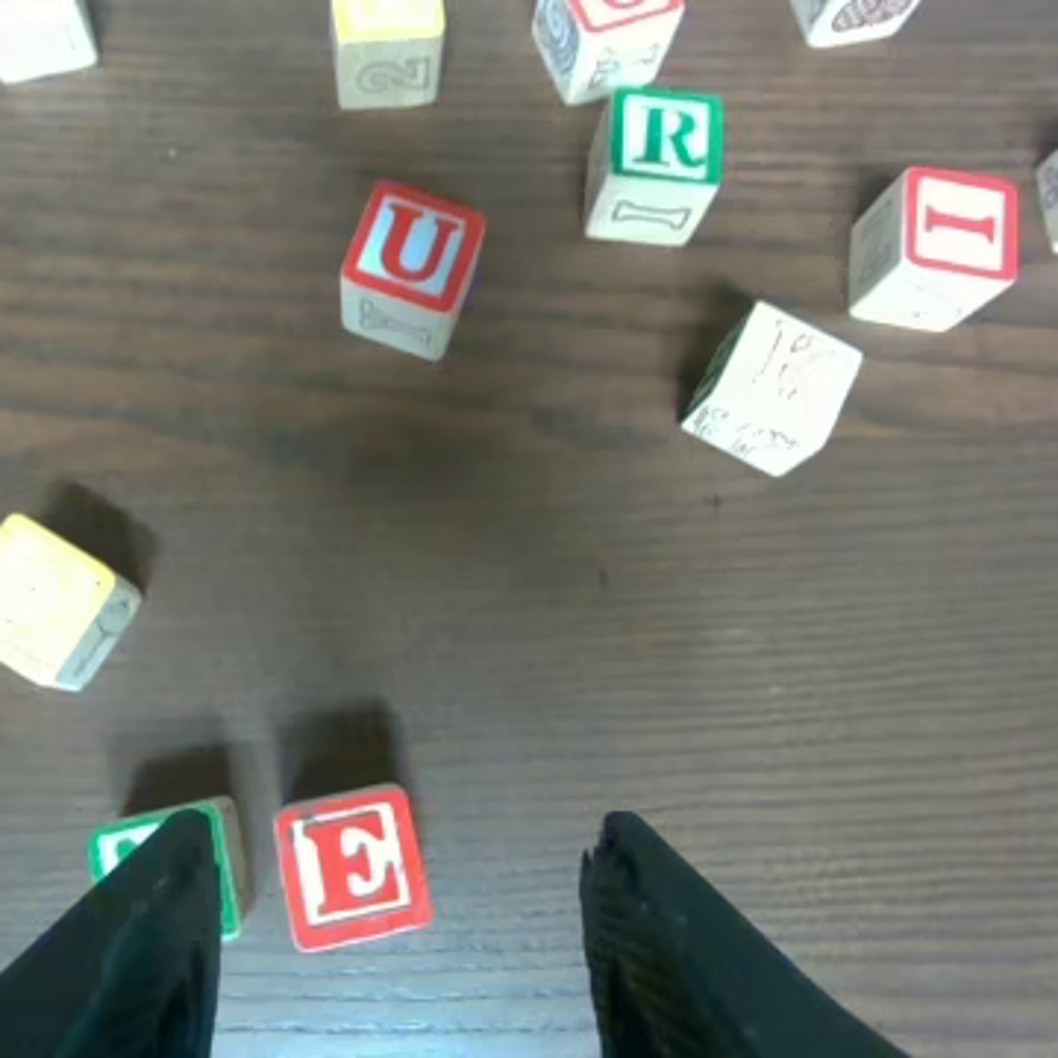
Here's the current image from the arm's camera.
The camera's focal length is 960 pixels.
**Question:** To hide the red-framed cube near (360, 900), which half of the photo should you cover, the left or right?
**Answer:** left

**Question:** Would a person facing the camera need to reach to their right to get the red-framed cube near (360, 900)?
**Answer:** yes

